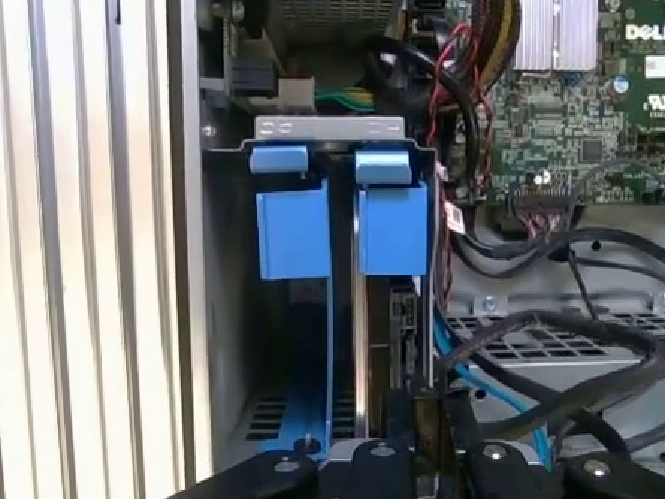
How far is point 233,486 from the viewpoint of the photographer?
0.101 meters

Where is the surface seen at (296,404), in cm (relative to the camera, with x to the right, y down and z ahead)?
(-1.5, 6.7, 26.0)

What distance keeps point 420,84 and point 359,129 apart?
3.81 inches

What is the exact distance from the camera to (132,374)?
0.349 meters

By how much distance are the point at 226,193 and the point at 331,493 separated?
0.113 m

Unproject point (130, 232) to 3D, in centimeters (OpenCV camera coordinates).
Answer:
(-11.3, -1.0, 34.1)

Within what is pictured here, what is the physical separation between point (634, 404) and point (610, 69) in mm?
171

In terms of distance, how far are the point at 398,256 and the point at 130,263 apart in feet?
0.698

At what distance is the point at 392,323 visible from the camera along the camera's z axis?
185 mm

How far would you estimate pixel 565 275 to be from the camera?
0.322 m

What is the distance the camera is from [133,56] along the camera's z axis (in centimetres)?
33.0

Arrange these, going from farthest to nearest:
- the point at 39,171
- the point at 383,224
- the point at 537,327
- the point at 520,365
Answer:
the point at 39,171
the point at 537,327
the point at 520,365
the point at 383,224

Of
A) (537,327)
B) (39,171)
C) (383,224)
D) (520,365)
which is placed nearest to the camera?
(383,224)

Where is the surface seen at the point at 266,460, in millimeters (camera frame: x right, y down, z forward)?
(-12, 39, 110)

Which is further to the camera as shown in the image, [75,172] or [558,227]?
[75,172]

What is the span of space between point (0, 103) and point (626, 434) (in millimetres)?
351

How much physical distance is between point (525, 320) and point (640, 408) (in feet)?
0.254

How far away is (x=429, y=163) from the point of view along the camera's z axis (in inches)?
7.03

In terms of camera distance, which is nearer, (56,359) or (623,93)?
(623,93)

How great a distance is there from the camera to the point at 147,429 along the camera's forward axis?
35.2cm

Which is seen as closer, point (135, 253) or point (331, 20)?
point (331, 20)

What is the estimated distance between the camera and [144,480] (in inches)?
13.95

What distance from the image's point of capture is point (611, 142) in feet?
1.004
